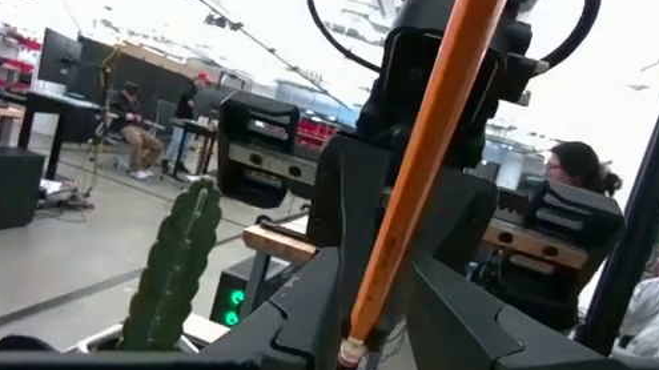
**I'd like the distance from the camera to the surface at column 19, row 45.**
The distance between the lens and the surface at column 19, row 45 is 4.454 meters.

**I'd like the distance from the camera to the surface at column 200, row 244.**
The distance between the lens and the surface at column 200, row 244 is 0.500 meters.

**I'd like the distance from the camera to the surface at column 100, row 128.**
The distance between the lens and the surface at column 100, row 128 is 5.058 meters.

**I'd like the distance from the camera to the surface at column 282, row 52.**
The distance between the lens and the surface at column 282, row 52 is 5.252 meters.

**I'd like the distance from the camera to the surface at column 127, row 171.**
The distance between the lens and the surface at column 127, row 171 is 5.639 meters.

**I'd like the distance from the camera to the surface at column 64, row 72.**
The distance between the lens and the surface at column 64, row 72 is 4.470 meters.

